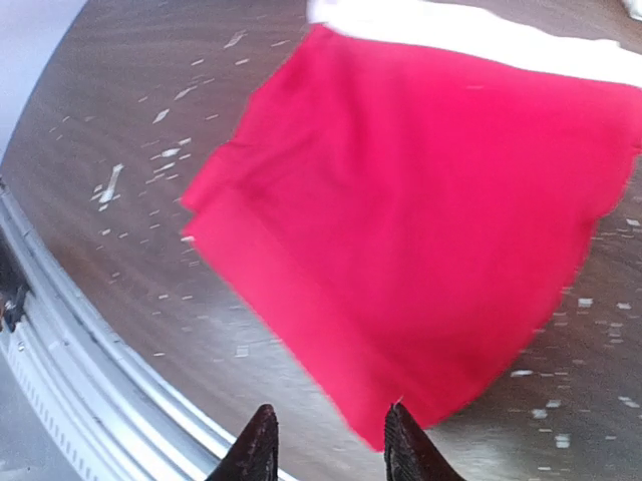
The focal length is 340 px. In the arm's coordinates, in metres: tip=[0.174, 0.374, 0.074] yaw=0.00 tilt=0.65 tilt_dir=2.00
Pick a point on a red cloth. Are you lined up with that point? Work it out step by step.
Red cloth: pixel (402, 200)
Going straight down, the gripper lands at: (368, 379)
Gap right in the picture ≈ 0.018 m
Gap up in the picture ≈ 0.082 m
Picture right, in the arm's axes = (cos(yaw), sin(yaw)) = (cos(0.00), sin(0.00)) = (1.000, 0.000)
Picture up, in the arm's axes = (-sin(yaw), cos(yaw)) = (0.000, 1.000)
Move = gap right × picture right + gap up × picture up = 0.018 × (1.000, 0.000) + 0.082 × (0.000, 1.000) = (0.018, 0.082) m
New position = tip + move = (0.174, 0.374) + (0.018, 0.082) = (0.192, 0.456) m
Distance to move = √(0.018² + 0.082²) = 0.084 m
Lined up (within 0.02 m)? 0.084 ≥ 0.02, so no
